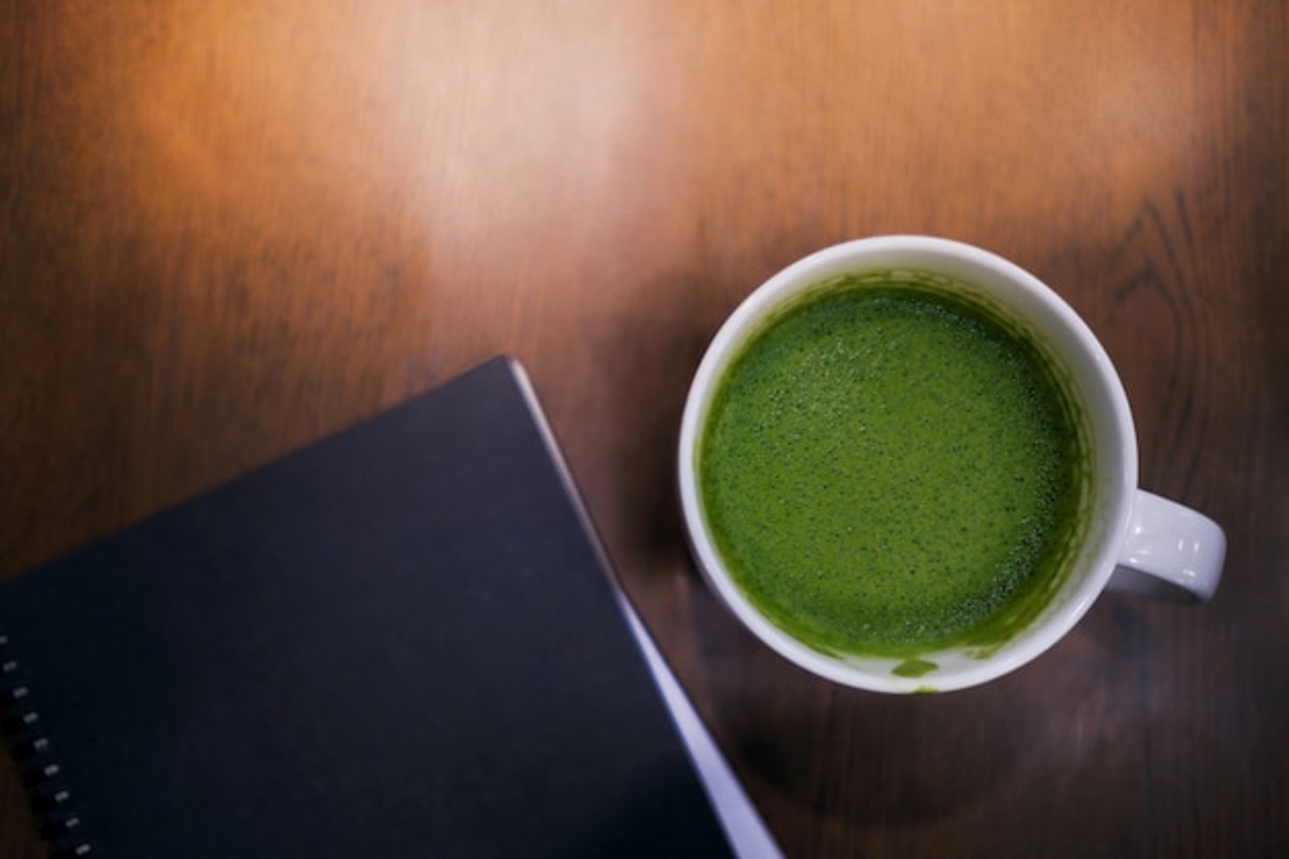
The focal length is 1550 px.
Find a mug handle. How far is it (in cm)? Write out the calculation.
Location: (1170, 553)
Endpoints: (1125, 538), (1220, 569)
Span in pixels = √((1220 - 1125)² + (569 - 538)²) = 100 px
Physical span ≈ 2.0 cm
Depth = focal length × physical span / span in pixels = 1550 × 2.0 / 100 = 31.0 cm
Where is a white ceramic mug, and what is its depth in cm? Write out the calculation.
Location: (1117, 499)
Endpoints: (713, 342), (1215, 586)
Span in pixels = √((1215 - 713)² + (586 - 342)²) = 558 px
Physical span ≈ 11.2 cm
Depth = focal length × physical span / span in pixels = 1550 × 11.2 / 558 = 31.1 cm
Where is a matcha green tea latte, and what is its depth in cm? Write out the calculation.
Location: (894, 470)
Endpoints: (721, 380), (1063, 561)
Span in pixels = √((1063 - 721)² + (561 - 380)²) = 387 px
Physical span ≈ 8.3 cm
Depth = focal length × physical span / span in pixels = 1550 × 8.3 / 387 = 33.2 cm
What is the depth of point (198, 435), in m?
0.360
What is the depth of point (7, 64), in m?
0.364
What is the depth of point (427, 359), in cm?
36.1
